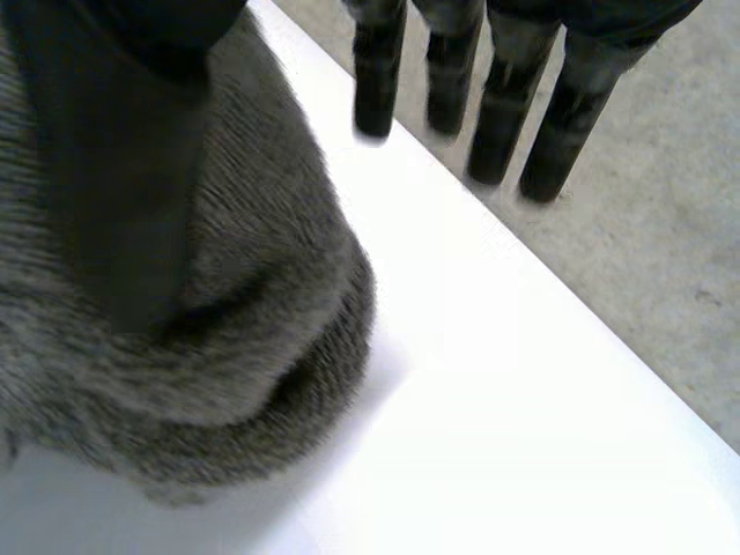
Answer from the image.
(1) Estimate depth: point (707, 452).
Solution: 0.512 m
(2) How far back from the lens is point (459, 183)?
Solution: 0.641 m
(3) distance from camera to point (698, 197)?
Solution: 0.522 m
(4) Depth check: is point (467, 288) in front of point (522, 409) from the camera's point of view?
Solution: no
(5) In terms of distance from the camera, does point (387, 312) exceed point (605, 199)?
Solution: no
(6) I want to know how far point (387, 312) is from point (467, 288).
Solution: 0.122 m
